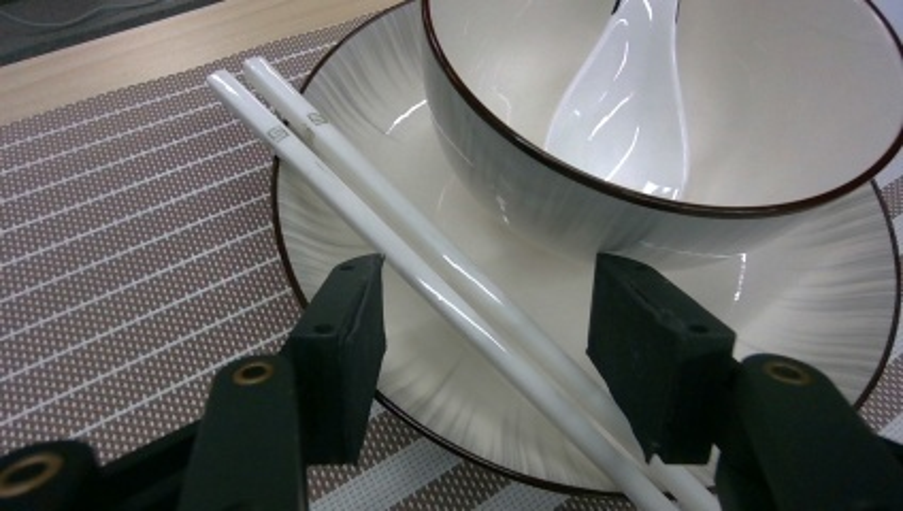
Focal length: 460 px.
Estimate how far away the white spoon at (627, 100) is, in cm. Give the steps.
True size ~ 3.6 cm
Edges: (563, 100), (682, 100)
Apparent size = 682 - 563 = 119 px
Distance = focal length * true size / apparent size = 460 * 3.6 / 119 = 13.9 cm
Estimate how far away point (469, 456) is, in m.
0.098
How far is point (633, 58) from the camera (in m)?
0.138
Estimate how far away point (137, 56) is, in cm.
22.2
